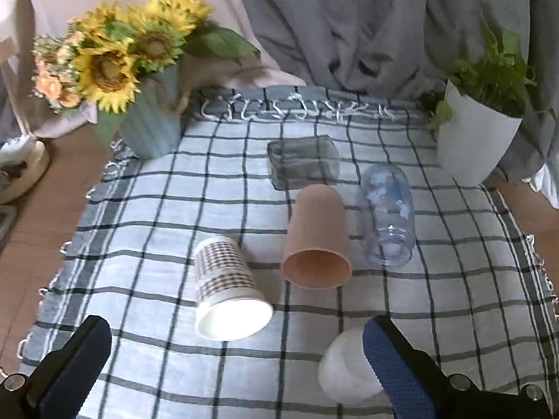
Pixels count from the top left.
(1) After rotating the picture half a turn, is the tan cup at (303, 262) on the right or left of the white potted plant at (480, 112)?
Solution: Right.
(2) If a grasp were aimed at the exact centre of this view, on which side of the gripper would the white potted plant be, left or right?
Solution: Right.
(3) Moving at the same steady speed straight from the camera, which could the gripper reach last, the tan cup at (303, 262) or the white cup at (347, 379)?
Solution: The tan cup.
